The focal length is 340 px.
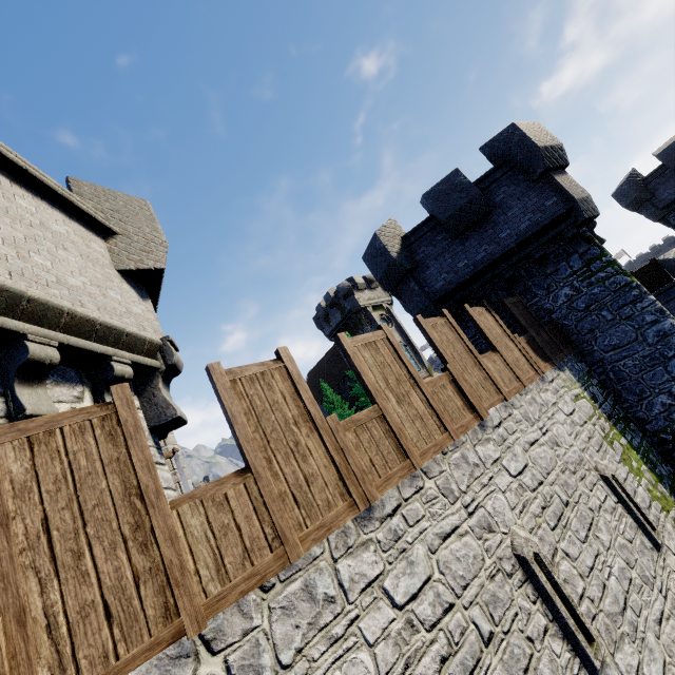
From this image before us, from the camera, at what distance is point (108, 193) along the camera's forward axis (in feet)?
20.6

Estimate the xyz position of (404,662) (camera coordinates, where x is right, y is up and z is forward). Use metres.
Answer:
(0.64, -3.10, 3.21)

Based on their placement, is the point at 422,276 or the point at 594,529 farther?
the point at 422,276

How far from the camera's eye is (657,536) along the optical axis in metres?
6.36

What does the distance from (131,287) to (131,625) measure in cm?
478

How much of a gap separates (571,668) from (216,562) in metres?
4.48

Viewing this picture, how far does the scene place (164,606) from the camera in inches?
103

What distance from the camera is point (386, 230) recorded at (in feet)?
38.7

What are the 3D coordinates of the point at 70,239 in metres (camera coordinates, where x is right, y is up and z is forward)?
(-3.81, 1.39, 4.81)

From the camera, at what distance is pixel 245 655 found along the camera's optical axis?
2691 mm

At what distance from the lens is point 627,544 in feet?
19.4

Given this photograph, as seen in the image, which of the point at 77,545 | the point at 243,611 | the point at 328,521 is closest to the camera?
the point at 77,545

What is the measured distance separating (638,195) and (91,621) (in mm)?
30023

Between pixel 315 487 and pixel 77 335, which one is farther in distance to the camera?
pixel 77 335

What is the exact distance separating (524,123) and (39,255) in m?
12.6

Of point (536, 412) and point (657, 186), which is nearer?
point (536, 412)

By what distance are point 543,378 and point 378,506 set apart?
5.89 m

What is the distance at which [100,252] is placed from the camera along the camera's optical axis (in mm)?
5383

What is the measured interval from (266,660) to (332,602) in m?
0.71

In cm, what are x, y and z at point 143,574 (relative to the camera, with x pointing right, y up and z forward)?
(-152, -186, 265)

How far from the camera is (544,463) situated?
6039 mm

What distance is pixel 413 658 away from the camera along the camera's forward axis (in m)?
3.27

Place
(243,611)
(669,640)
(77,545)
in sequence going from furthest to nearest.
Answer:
1. (669,640)
2. (243,611)
3. (77,545)
